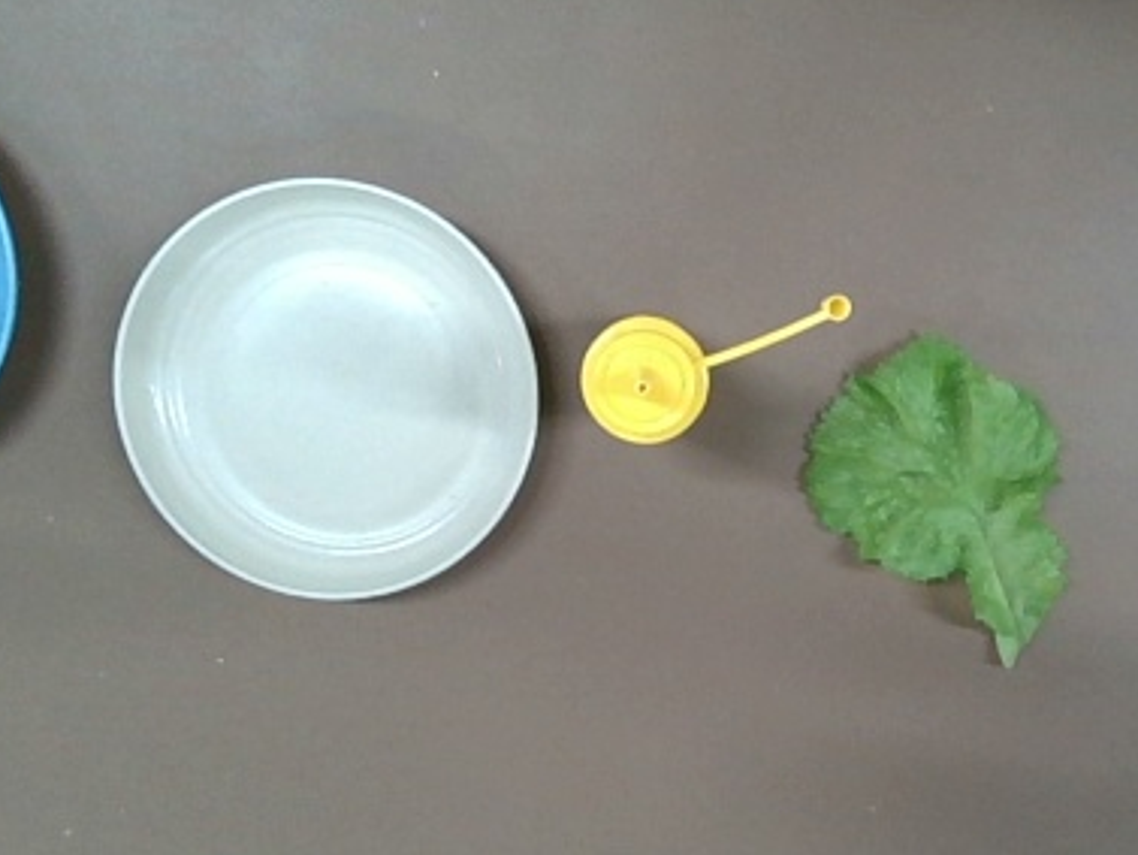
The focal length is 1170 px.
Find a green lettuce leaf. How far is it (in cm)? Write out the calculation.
Location: (934, 457)
Opposite edges: (840, 394), (1064, 564)
Span in pixels = sqrt((1064 - 840)^2 + (564 - 394)^2) = 281 px
Real span ≈ 14.3 cm
Depth = focal length * real span / span in pixels = 1170 * 14.3 / 281 = 59.5 cm
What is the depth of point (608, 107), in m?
0.56
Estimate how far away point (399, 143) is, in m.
0.56
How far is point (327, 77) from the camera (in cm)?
55.3
